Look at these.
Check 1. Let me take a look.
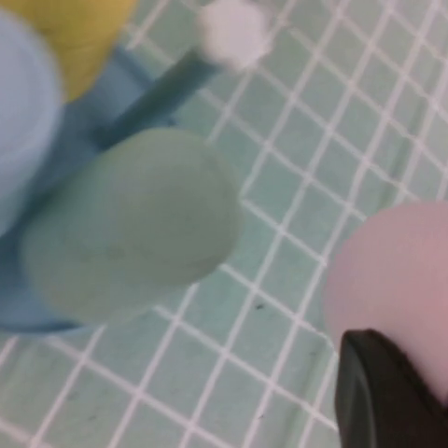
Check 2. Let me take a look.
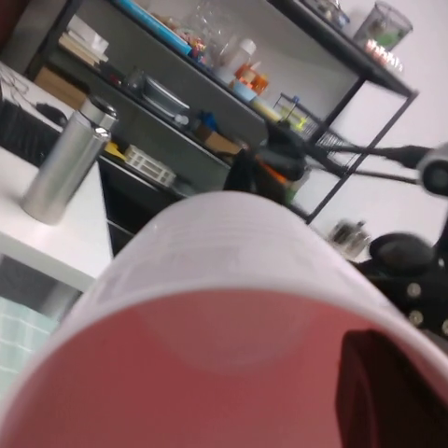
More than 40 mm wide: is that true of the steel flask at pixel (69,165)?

yes

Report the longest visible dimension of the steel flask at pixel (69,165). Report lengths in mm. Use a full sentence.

The length of the steel flask at pixel (69,165) is about 252 mm.

